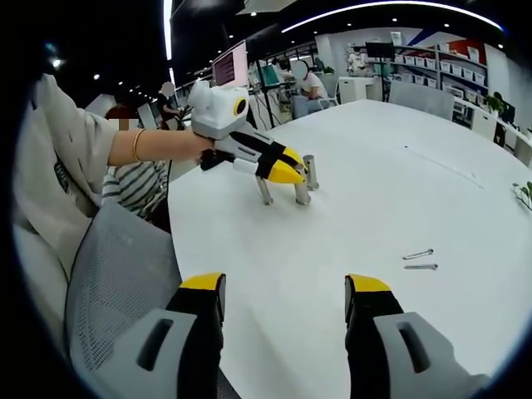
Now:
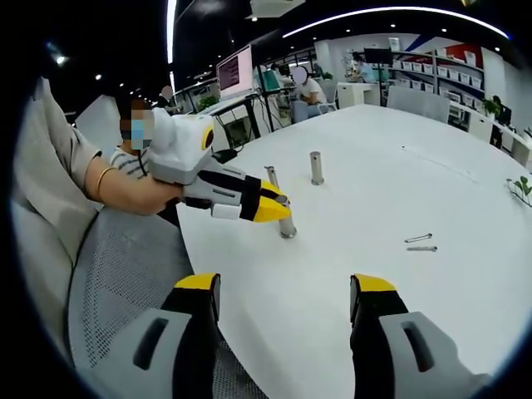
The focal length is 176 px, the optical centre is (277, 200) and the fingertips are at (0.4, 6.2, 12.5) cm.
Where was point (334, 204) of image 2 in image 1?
[329, 213]
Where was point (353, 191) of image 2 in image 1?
[350, 197]
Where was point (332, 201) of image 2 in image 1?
[328, 206]
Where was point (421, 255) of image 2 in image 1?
[420, 272]
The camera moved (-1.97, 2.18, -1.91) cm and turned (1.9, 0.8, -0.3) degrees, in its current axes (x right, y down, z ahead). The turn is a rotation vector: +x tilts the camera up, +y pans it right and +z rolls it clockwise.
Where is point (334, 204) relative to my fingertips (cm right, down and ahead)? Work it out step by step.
In image 1: (329, 213)
Lens distortion: small
Corrected for the turn = (329, 213) rotated by (-1.9, -0.8, 0.3) degrees = (326, 219)
Disparity in y = 219 - 204 = 15 px
Pixels from centre = 219 - 200 = 19 px
Depth = (focal length * move down - pixels from centre * move ahead) / disparity = (176 * 2.18 - 19 * (-1.91)) / 15 = (383.68 - (-36.29)) / 15 = 419.97 / 15 = 28.0 cm
Right of the camera ~ 9.3 cm
Down from the camera ~ 0.8 cm
From the fingertips = (right, down, depth) - fingertips = (9.3, 0.8, 28.0) - (0.4, 6.2, 12.5) = (8.9, -5.4, 15.5) cm
Between the fingers? no
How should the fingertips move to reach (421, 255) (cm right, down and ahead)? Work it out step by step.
In image 1: (420, 272)
Lens distortion: too large to triangulate
Depth ~ 17.1 cm
Right of the camera ~ 19.5 cm
Down from the camera ~ 7.5 cm
From the fingertips = (right, down, depth) - fingertips = (19.5, 7.5, 17.1) - (0.4, 6.2, 12.5) = (19.1, 1.3, 4.6) cm
Between the fingers? no
